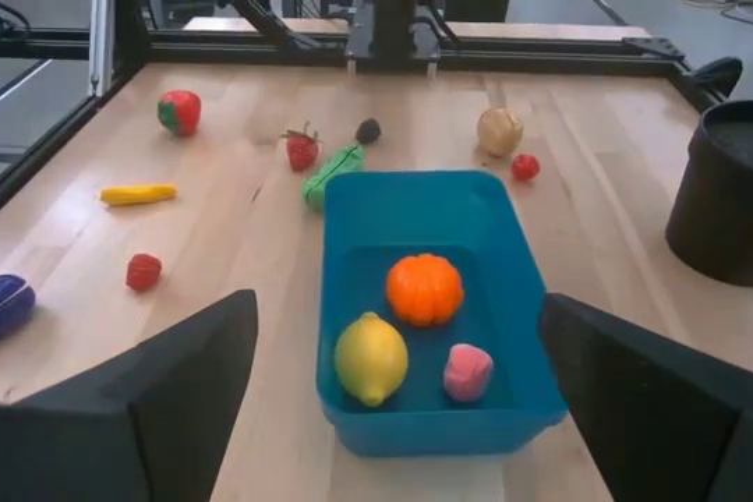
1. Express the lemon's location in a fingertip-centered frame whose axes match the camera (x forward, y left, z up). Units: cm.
[14.7, 0.1, -3.6]
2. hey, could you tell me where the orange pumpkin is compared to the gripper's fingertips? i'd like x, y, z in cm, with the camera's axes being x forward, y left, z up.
[18.8, -3.4, -0.8]
